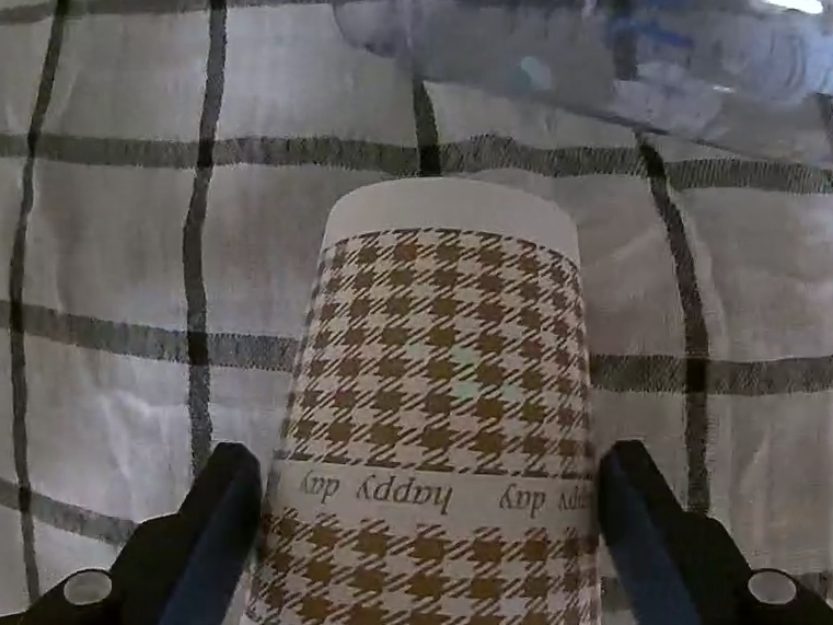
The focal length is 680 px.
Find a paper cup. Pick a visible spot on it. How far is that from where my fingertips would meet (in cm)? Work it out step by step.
Where the fingertips would meet: pixel (433, 467), depth ≈ 12.9 cm
Paper cup: pixel (436, 440), depth ≈ 9.7 cm
Forward = object depth − fingertip depth = 9.7 − 12.9 = -3.2 cm
Right of the fingertips ≈ 0.0 cm
Down from the fingertips ≈ -1.3 cm
Straight-line distance = √(forward² + right² + down²) = √((-3.2)² + 0.0² + (-1.3)²) = 3.5 cm
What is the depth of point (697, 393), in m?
0.15
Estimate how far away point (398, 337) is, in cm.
10.4
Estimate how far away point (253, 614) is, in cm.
9.7
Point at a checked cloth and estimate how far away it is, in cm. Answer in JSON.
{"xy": [91, 188], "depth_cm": 17.6}
